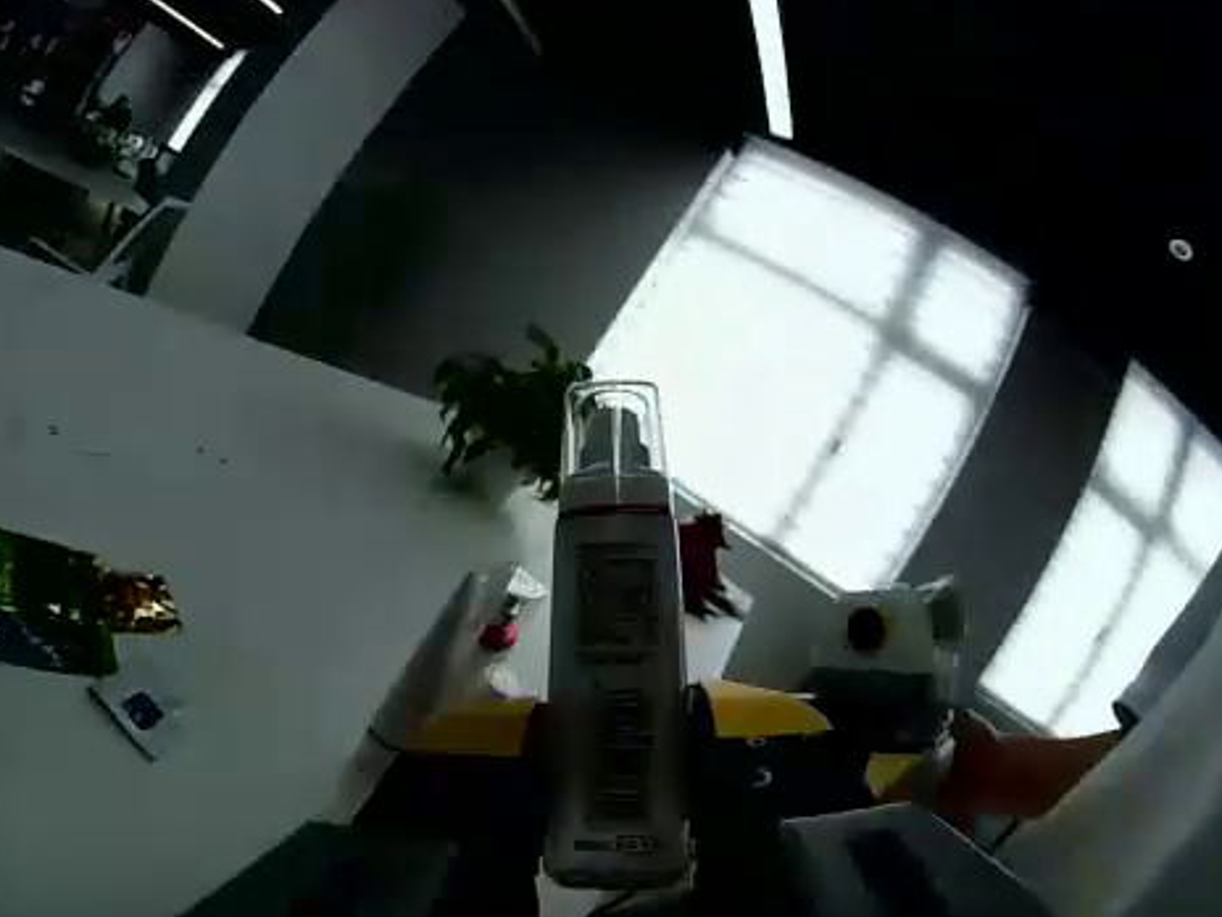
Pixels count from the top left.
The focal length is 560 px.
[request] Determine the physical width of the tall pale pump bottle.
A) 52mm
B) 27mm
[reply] B)
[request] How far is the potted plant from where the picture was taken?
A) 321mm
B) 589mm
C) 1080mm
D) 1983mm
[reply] C)
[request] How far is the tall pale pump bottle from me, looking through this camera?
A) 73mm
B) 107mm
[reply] B)
